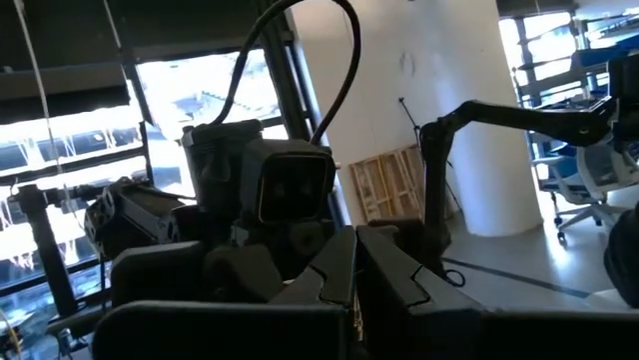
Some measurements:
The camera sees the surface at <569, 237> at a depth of 274.0 centimetres.
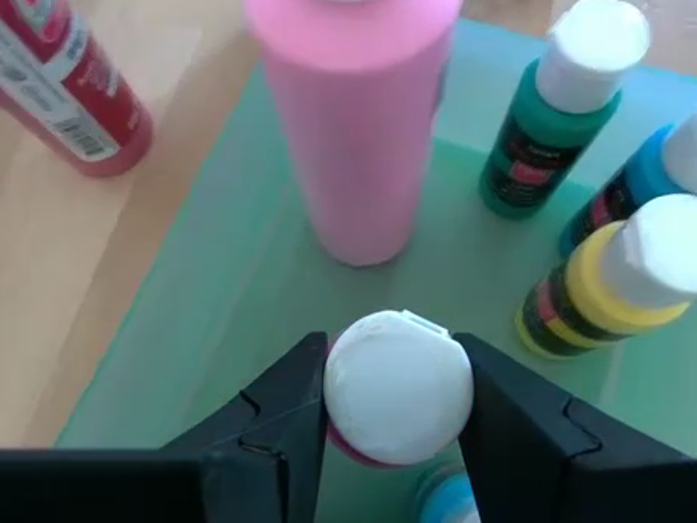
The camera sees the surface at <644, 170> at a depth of 16.0 centimetres.
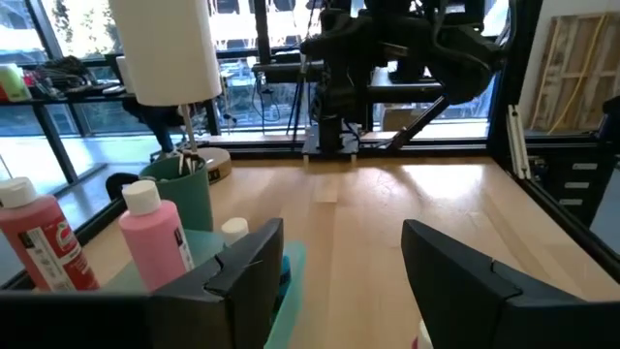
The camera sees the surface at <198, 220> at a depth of 42.6 centimetres.
